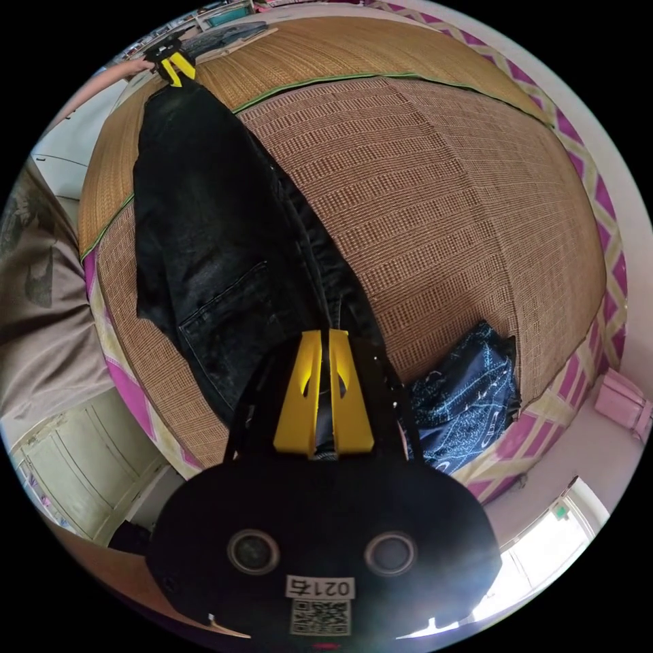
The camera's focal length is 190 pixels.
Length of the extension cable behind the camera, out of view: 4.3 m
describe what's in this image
A fisheye view from a gripper shows a dark garment laid out on a bed with a woven mat, a blue patterned cloth nearby, and a person's arm at a second gripper on the far side.
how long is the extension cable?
The extension cable is 4.3 m long.
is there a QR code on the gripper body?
Yes, there is.
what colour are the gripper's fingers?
The gripper's fingers are yellow.
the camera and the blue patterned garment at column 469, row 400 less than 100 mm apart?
No.
